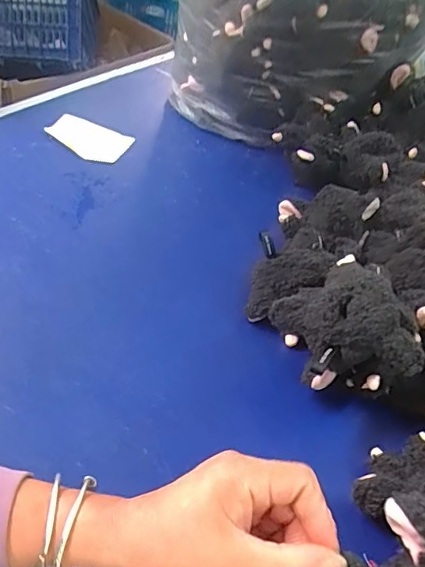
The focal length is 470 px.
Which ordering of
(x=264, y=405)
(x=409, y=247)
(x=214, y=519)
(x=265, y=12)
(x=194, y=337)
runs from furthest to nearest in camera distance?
(x=265, y=12) → (x=409, y=247) → (x=194, y=337) → (x=264, y=405) → (x=214, y=519)

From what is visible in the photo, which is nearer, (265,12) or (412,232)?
(412,232)

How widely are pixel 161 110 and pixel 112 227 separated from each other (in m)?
0.341

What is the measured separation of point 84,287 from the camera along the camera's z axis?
50.3cm

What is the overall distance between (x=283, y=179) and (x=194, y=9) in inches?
10.74

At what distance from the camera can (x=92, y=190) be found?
64.3cm

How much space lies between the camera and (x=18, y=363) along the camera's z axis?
1.373 ft

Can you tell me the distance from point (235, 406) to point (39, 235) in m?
0.312

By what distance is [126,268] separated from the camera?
0.534 m

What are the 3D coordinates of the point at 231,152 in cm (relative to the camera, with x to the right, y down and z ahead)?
(2.1, -18.9, 79.3)

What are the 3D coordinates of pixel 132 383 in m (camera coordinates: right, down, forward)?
(-0.077, 0.098, 0.424)

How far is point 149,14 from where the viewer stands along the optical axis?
1.937 metres

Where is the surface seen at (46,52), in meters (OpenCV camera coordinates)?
(-0.508, -0.657, 1.480)

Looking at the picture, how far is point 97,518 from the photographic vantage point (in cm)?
25.5

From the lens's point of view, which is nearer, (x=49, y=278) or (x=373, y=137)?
(x=49, y=278)

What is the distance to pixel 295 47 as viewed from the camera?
73.1 centimetres

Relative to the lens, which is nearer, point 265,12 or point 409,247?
point 409,247

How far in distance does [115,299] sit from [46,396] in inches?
5.49

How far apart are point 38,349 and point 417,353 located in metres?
0.334

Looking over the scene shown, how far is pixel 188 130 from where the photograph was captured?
2.698 ft

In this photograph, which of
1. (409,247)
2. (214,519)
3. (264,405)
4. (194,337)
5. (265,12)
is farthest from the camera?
(265,12)

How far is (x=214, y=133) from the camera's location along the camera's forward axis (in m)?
0.821

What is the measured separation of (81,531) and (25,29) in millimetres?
1574
